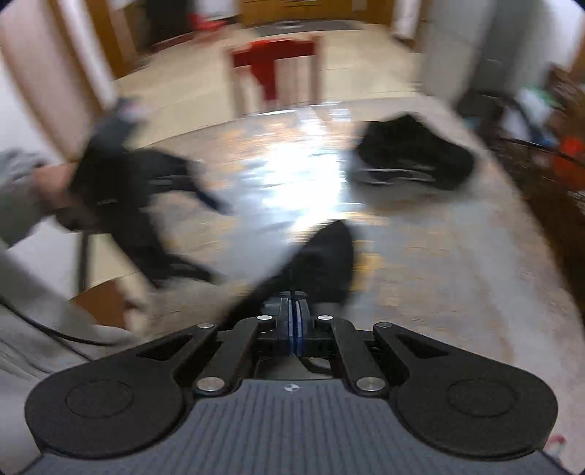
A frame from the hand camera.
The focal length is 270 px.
**How do pixel <445, 39> and pixel <151, 55> compare, which is closer to the camera?**
Pixel <445, 39> is closest.

**How do pixel <340, 15> and pixel <352, 130> compare, which is closer to the camera?**
Pixel <352, 130> is closest.

**How do pixel <366, 202> and pixel <482, 48> compare, which is closer to the camera?**
Pixel <366, 202> is closest.

**What distance separates pixel <65, 262> from the camera? Roughly is fine.**
Estimated at 102 cm.

